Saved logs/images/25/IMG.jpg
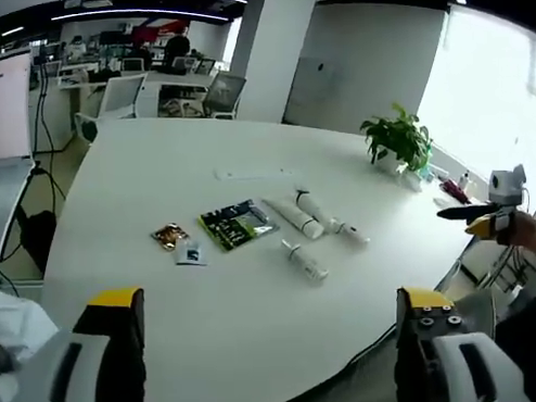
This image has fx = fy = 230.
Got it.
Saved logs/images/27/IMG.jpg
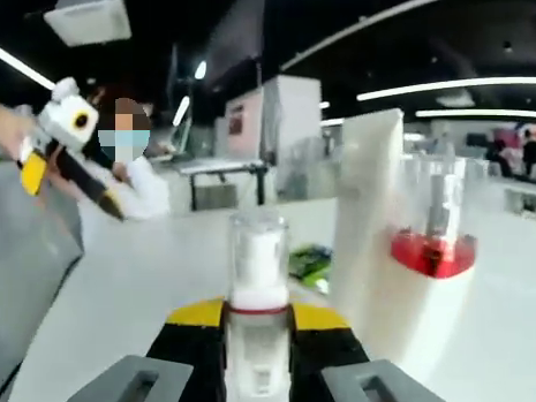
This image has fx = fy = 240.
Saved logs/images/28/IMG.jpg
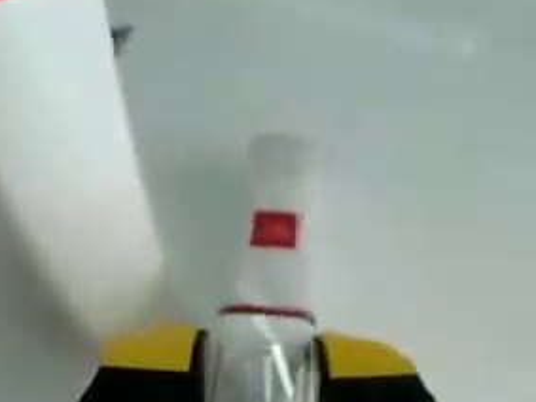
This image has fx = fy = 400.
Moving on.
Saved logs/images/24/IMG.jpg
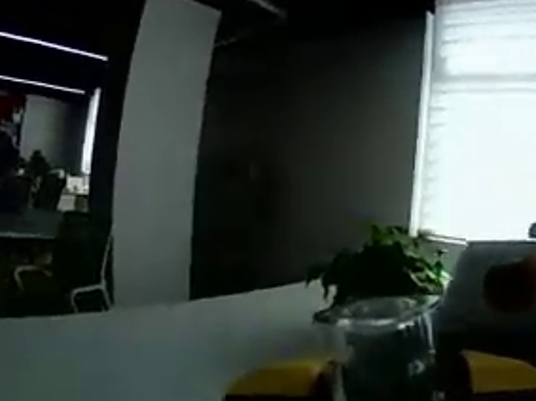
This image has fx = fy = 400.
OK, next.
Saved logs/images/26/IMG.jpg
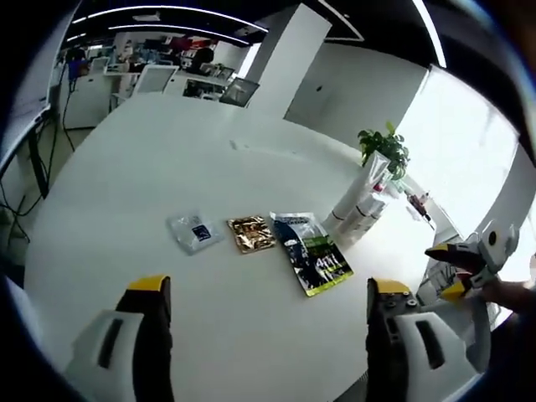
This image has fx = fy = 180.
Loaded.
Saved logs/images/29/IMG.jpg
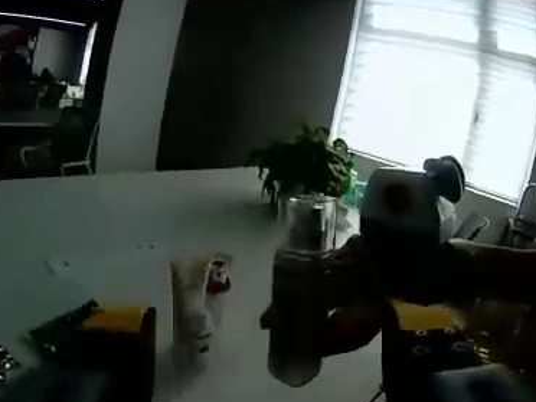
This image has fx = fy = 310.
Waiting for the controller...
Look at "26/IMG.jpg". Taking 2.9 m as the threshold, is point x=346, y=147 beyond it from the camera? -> No.
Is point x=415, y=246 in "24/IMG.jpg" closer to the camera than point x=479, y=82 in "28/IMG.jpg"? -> No.
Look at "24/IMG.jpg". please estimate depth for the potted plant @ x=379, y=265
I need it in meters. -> 1.10 m.
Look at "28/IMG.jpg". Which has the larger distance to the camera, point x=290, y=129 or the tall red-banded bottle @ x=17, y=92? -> Point x=290, y=129.
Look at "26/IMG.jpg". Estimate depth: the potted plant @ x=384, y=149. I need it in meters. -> 0.84 m.
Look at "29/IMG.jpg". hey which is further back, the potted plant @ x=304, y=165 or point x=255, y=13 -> Point x=255, y=13.
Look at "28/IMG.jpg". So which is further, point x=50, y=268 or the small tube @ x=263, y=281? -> The small tube @ x=263, y=281.
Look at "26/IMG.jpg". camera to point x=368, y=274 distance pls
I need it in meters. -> 0.30 m.
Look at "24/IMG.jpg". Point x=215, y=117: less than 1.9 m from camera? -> No.
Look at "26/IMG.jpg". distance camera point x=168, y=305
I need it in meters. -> 0.08 m.
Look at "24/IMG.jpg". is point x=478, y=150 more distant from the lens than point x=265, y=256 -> No.
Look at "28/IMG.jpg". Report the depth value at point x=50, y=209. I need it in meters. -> 0.08 m.
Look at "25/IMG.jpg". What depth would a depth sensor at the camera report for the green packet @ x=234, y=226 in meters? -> 0.50 m.
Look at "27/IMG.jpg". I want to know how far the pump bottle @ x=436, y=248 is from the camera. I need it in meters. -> 0.08 m.
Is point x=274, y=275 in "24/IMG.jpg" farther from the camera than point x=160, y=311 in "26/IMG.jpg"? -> Yes.
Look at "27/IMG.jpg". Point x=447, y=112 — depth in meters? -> 3.63 m.
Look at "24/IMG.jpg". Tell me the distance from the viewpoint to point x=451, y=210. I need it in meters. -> 2.47 m.
